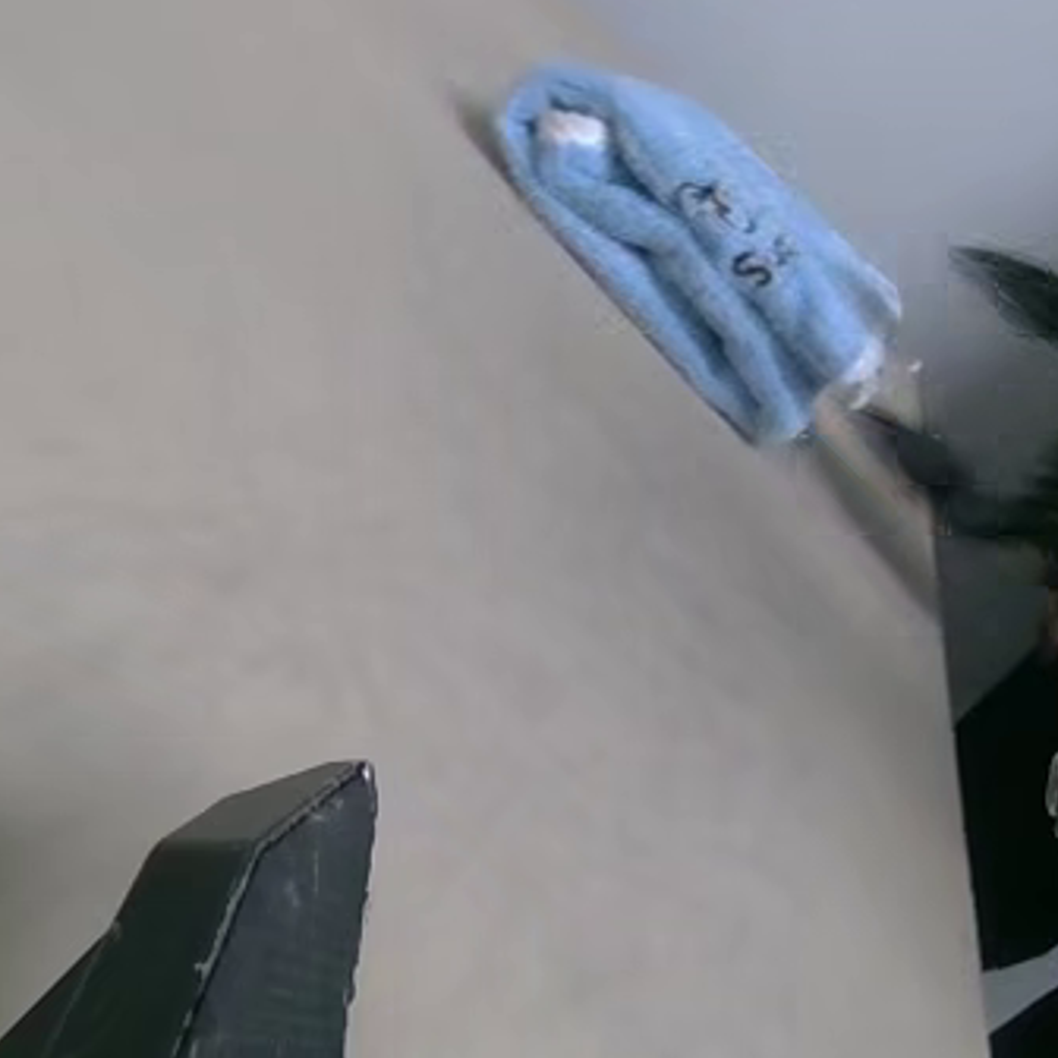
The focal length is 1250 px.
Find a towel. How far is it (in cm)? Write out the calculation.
Pixel: (766, 310)
Edges: (525, 79), (858, 399)
Size in pixels = √((858 − 525)² + (399 − 79)²) = 462 px
Physical size ≈ 15.6 cm
Distance = focal length × physical size ÷ size in pixels = 1250 × 15.6 ÷ 462 = 42.2 cm
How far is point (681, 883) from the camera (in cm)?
24.4
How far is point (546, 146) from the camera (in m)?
0.406
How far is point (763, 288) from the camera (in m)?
0.423
